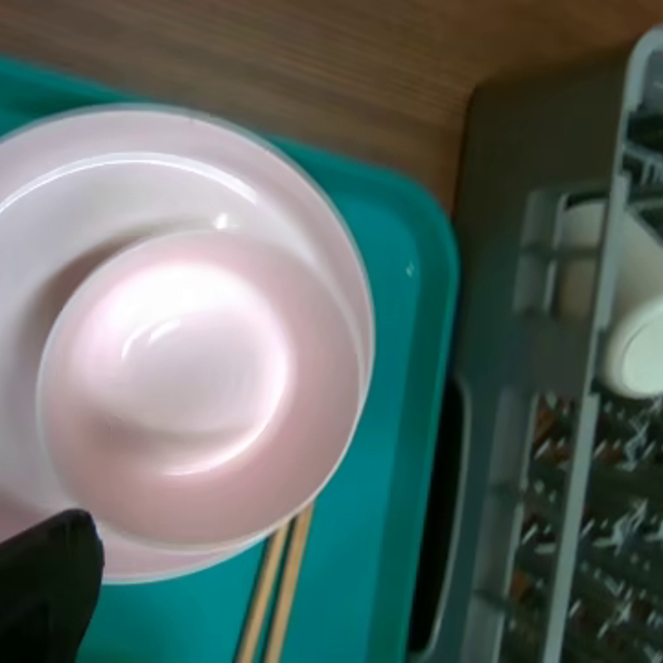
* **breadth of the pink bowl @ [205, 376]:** 4.6 inches
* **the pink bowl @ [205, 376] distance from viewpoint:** 10.2 inches
